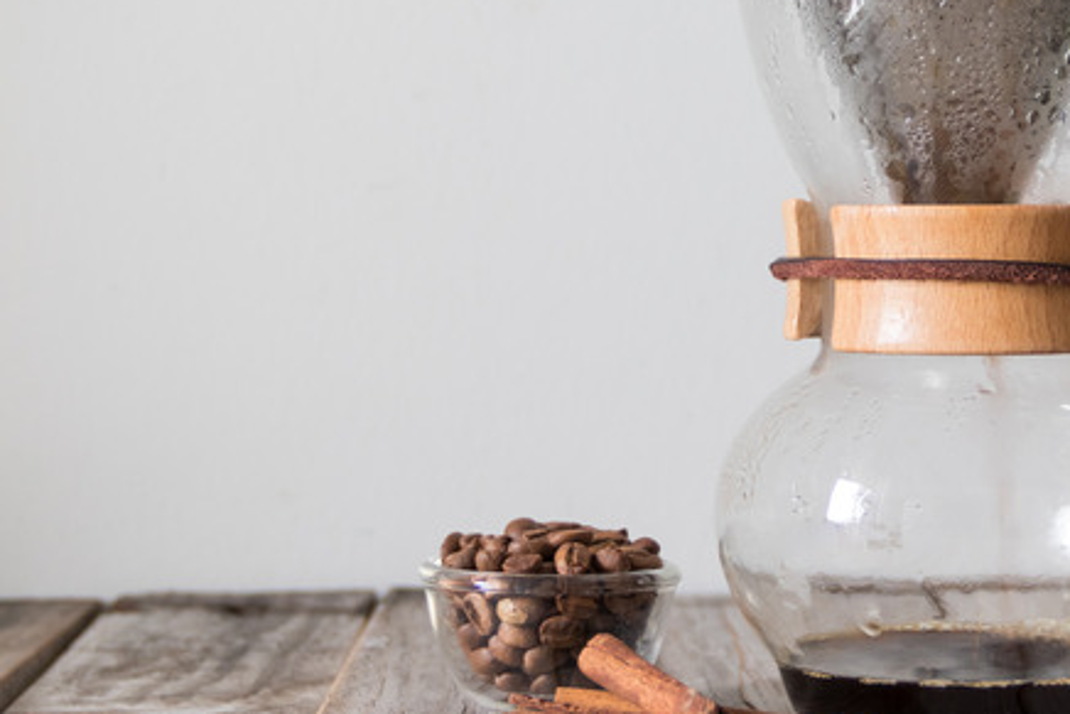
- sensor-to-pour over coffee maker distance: 63.3 centimeters.
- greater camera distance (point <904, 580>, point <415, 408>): Point <415, 408>.
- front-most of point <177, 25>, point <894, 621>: Point <894, 621>.
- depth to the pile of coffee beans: 67.1 centimeters.
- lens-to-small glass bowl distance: 67.0 centimeters.
